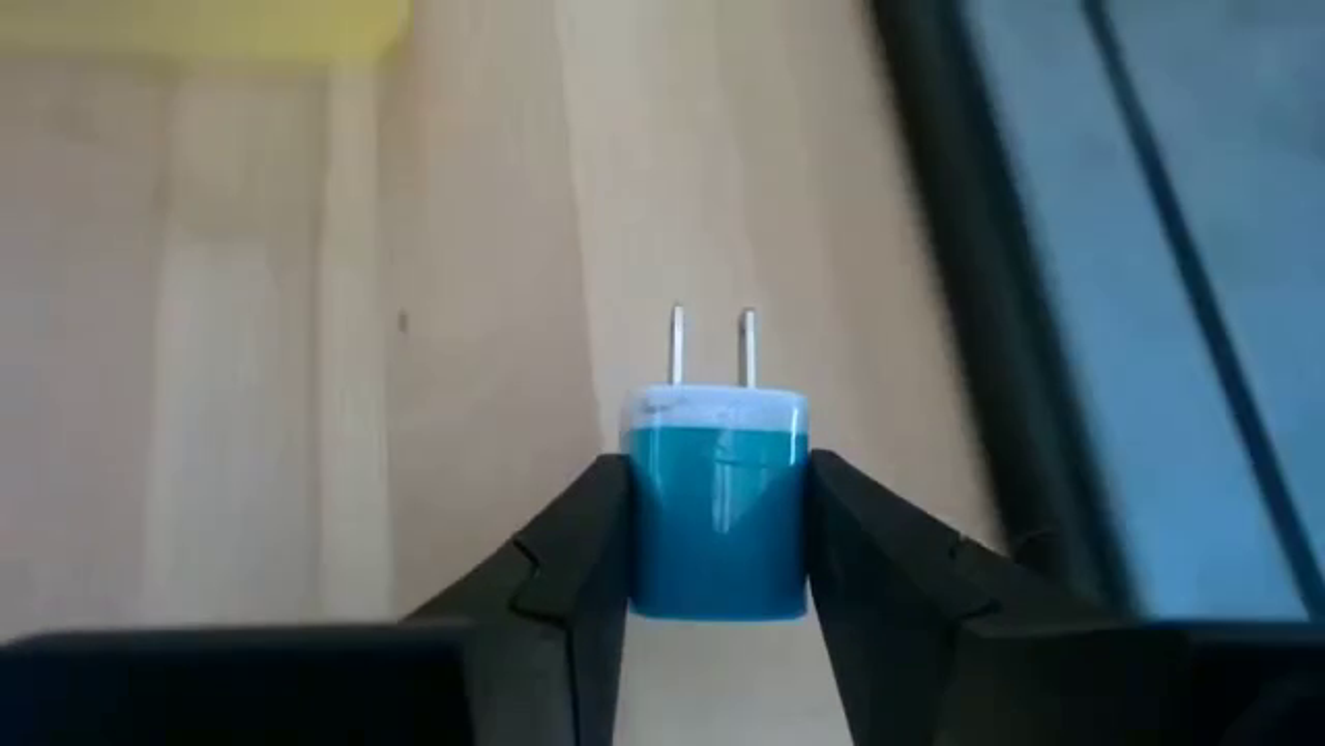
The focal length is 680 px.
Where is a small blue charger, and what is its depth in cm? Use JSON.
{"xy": [715, 438], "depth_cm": 9.7}
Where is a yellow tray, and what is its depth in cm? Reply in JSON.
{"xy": [286, 40], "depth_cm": 15.5}
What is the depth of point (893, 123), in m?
0.202
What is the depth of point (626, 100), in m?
0.185
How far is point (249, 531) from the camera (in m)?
0.137
